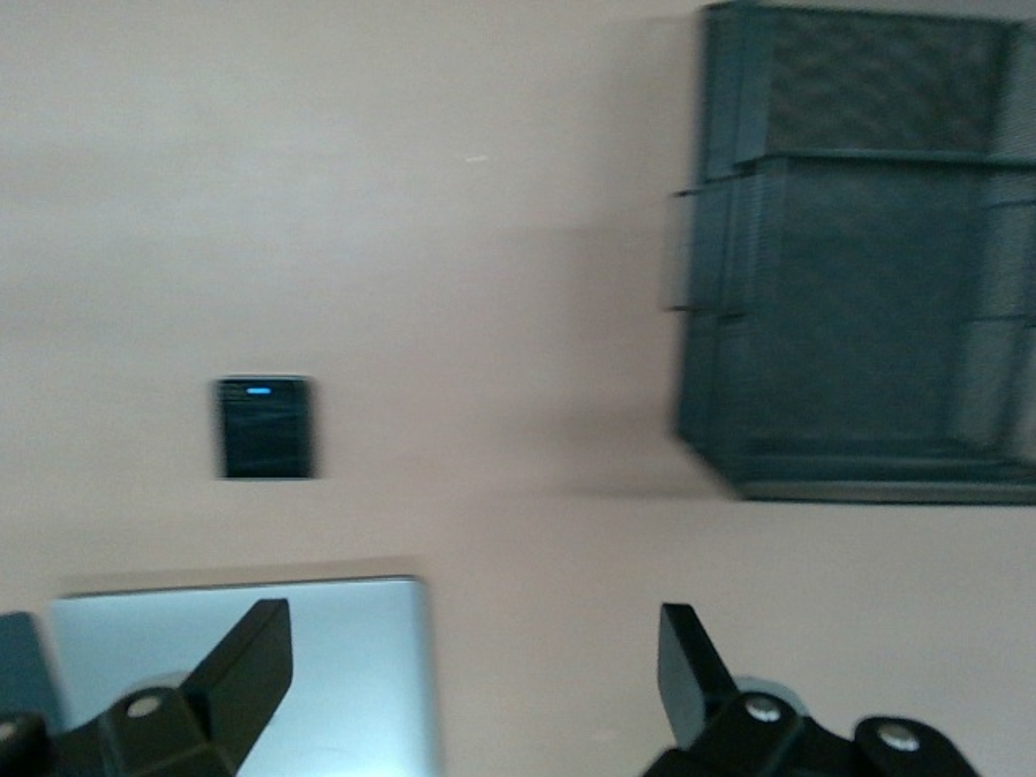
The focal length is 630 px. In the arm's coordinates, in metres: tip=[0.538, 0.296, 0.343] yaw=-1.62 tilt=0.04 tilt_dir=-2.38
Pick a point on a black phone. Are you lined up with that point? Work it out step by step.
Black phone: at (264, 411)
Going straight down, the gripper lands at: (493, 405)
Gap right in the picture ≈ -0.183 m
Gap up in the picture ≈ -0.003 m
Picture right, in the arm's axes = (cos(yaw), sin(yaw)) = (cos(-1.62), sin(-1.62)) = (-0.049, -0.999)
Picture up, in the arm's axes = (-sin(yaw), cos(yaw)) = (0.999, -0.049)
Move = gap right × picture right + gap up × picture up = -0.183 × (-0.049, -0.999) + (-0.003) × (0.999, -0.049) = (0.006, 0.183) m
New position = tip + move = (0.538, 0.296) + (0.006, 0.183) = (0.544, 0.479) m
Length of the move = √(0.006² + 0.183²) = 0.183 m
Lined up (within 0.02 m)? 0.183 ≥ 0.02, so no
